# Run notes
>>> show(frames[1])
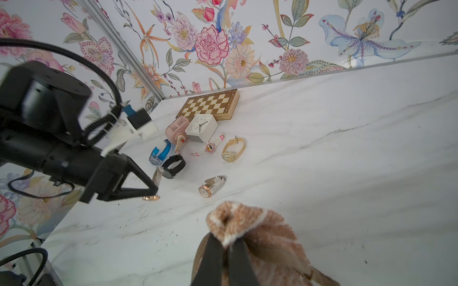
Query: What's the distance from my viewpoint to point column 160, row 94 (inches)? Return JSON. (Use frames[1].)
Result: {"answer_in": 37.3}
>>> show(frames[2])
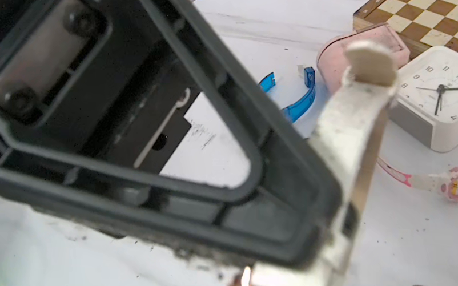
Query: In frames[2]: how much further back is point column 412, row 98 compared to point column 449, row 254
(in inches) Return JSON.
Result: {"answer_in": 2.6}
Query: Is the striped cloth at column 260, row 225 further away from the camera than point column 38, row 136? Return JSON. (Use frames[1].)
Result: {"answer": false}
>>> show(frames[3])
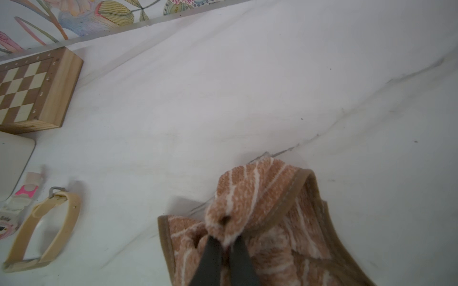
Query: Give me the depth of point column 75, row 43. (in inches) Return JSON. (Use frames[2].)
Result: {"answer_in": 3.3}
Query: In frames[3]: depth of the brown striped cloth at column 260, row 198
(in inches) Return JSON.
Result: {"answer_in": 3.6}
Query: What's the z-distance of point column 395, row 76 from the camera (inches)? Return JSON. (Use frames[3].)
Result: {"answer_in": 5.9}
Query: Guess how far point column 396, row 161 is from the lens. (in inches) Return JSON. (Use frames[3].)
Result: {"answer_in": 5.0}
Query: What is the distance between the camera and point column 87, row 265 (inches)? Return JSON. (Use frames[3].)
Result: {"answer_in": 6.2}
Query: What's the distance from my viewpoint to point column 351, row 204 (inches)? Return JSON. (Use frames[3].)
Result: {"answer_in": 4.9}
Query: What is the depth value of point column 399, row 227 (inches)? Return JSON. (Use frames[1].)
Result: {"answer_in": 8.8}
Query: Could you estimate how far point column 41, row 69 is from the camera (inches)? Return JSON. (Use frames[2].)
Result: {"answer_in": 3.2}
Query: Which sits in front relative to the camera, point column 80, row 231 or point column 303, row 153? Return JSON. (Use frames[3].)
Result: {"answer": "point column 303, row 153"}
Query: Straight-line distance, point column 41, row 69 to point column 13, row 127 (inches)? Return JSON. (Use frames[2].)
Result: {"answer_in": 0.5}
